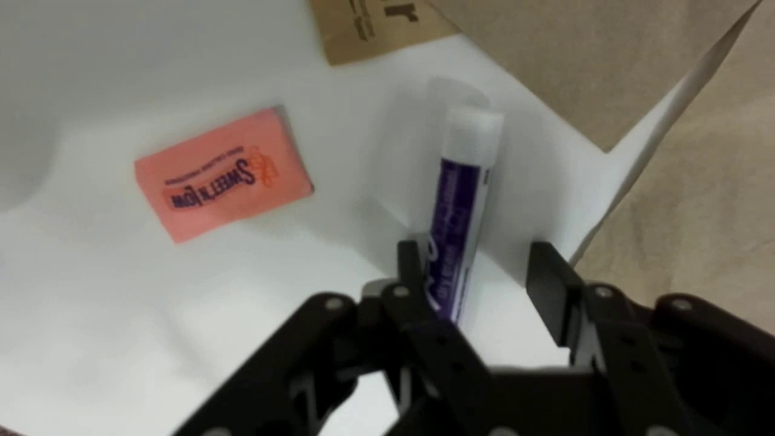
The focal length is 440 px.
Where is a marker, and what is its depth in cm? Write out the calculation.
Pixel: (456, 217)
Endpoints: (433, 208), (481, 217)
Span in pixels = √((481 − 433)² + (217 − 208)²) = 49 px
Actual span ≈ 1.8 cm
Distance = focal length × actual span ÷ span in pixels = 440 × 1.8 ÷ 49 = 16.2 cm
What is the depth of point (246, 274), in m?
0.180
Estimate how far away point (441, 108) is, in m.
0.155
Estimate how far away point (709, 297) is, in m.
0.176
